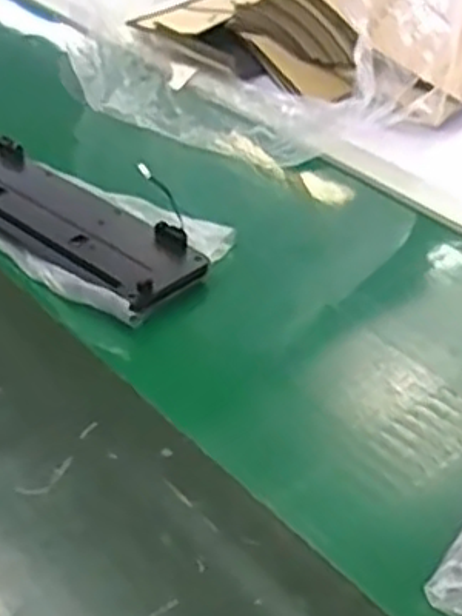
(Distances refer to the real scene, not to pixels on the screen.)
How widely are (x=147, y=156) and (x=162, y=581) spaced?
2.696ft

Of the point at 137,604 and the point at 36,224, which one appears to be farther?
the point at 36,224

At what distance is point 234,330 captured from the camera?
3.615 ft

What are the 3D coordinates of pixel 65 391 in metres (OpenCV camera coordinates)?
(-0.132, 0.067, 0.673)

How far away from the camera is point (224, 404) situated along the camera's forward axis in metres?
0.73

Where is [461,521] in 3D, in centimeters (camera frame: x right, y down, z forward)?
(16.0, 14.9, 60.2)

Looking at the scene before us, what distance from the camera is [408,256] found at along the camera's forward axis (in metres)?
1.08

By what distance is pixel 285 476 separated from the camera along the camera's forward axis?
651 mm

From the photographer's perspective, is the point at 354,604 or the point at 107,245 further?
the point at 107,245

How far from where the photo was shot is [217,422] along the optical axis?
708mm

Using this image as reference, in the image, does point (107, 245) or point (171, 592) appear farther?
point (107, 245)

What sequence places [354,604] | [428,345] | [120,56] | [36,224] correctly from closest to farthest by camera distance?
[354,604]
[428,345]
[36,224]
[120,56]

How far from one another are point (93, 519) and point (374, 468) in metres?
0.21

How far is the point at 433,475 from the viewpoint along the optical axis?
639 mm

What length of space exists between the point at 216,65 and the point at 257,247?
0.24 metres

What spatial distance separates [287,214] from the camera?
116.9 centimetres

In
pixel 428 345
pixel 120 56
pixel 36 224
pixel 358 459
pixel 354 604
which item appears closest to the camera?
pixel 354 604

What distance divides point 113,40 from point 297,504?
76.5cm

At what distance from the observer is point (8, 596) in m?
0.53

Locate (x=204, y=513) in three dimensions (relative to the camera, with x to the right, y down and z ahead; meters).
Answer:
(-0.018, 0.144, 0.589)

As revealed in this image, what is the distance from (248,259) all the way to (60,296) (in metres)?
0.41

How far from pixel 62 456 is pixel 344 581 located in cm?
22.5

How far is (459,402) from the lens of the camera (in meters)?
0.70
